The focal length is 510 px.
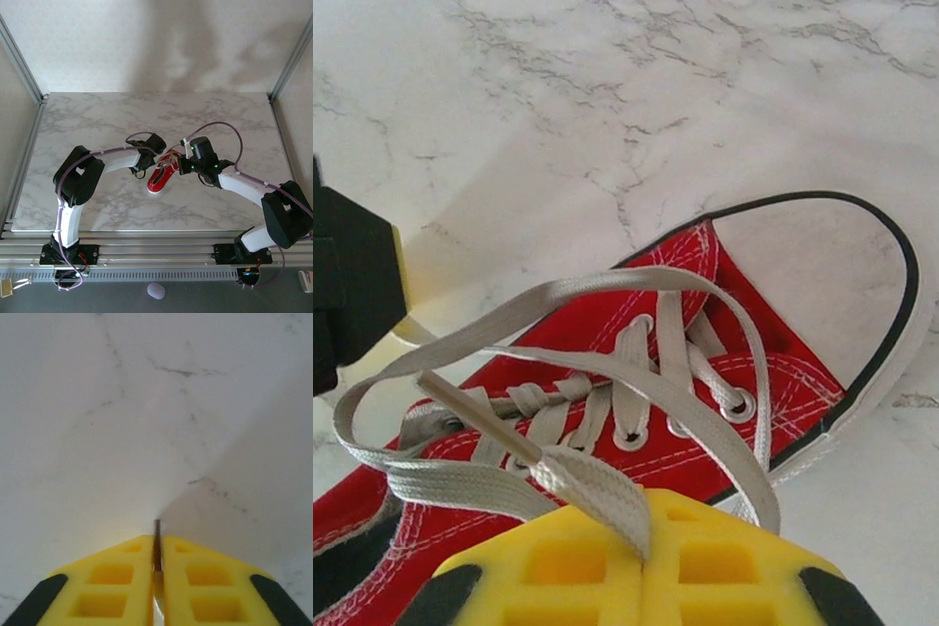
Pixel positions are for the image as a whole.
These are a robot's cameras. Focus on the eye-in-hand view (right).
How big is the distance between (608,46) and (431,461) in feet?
0.722

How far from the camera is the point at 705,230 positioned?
0.165 meters

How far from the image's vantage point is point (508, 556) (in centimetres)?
6.8

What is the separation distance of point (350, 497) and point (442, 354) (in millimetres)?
53

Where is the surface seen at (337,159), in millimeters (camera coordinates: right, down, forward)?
(-151, -81, 273)

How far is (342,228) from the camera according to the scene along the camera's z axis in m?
0.159

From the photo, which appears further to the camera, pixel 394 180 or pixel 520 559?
pixel 394 180

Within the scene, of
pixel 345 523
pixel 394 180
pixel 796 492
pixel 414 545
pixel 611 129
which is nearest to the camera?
pixel 414 545

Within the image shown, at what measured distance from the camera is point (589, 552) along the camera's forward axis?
2.82 inches

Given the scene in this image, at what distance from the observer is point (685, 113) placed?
0.749 ft

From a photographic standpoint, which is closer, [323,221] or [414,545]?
[414,545]

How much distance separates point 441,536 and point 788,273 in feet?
0.383

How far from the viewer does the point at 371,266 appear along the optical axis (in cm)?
17.6

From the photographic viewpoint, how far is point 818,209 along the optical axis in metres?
0.152

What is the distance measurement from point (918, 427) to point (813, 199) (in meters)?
0.083

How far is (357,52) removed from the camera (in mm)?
299

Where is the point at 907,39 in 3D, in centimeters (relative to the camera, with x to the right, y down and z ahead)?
(11.9, -11.6, 21.3)

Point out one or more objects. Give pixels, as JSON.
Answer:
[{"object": "white lace", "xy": [595, 485]}]
